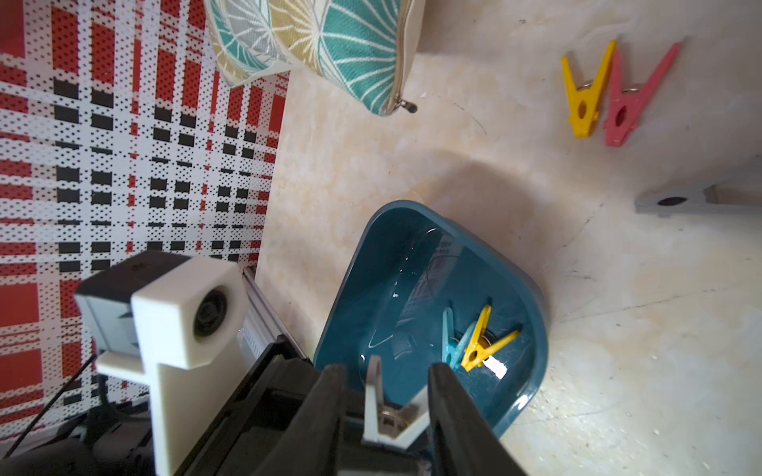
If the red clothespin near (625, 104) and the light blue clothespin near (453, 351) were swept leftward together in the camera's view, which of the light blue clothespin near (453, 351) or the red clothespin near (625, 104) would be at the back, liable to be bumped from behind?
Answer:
the red clothespin
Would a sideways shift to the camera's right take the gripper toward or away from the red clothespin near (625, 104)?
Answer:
toward
